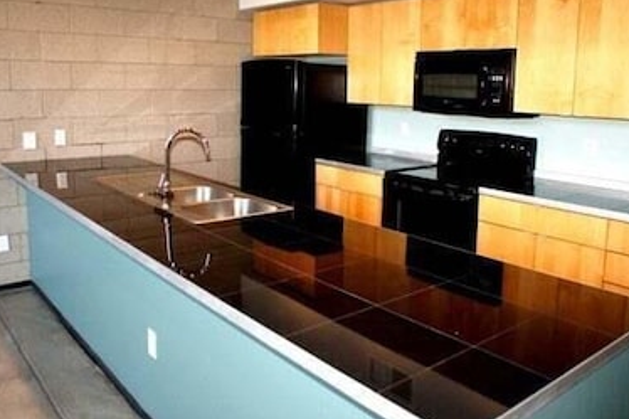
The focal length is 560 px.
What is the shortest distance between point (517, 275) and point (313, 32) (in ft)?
9.33

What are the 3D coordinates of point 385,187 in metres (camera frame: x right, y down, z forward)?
(0.49, -0.16, 3.84)

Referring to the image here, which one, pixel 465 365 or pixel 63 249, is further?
pixel 63 249

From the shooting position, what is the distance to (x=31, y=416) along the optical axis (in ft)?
8.58

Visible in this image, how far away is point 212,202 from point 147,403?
108cm

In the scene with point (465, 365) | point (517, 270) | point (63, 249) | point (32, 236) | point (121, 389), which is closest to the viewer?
point (465, 365)

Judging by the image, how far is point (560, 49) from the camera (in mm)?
2989

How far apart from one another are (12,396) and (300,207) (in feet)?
5.38

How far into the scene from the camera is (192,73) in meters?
4.49

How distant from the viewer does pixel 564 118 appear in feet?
11.3

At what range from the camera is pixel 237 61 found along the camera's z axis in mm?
4716

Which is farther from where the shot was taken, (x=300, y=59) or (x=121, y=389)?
(x=300, y=59)

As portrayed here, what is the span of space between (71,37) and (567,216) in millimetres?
3428

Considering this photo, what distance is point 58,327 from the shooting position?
348 centimetres

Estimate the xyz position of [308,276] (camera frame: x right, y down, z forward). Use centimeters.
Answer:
(-2, 20, 174)

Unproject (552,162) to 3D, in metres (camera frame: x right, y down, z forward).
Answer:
(1.52, -0.31, 3.55)

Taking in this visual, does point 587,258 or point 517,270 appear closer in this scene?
point 517,270

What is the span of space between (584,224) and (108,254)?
91.7 inches

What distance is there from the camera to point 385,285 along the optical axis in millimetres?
1673

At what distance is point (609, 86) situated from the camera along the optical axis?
283 cm

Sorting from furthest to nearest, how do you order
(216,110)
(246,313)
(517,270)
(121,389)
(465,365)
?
(216,110) → (121,389) → (517,270) → (246,313) → (465,365)

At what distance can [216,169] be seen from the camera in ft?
15.8

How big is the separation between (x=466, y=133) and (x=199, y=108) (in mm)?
2153
